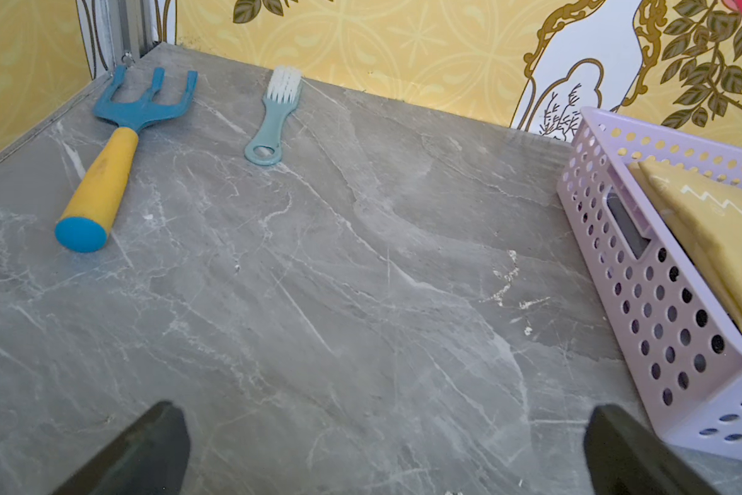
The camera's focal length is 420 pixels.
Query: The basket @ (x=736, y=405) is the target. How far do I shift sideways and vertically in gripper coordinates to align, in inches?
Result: right 6.8 in, down 3.7 in
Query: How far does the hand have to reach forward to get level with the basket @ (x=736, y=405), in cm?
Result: 7.6 cm
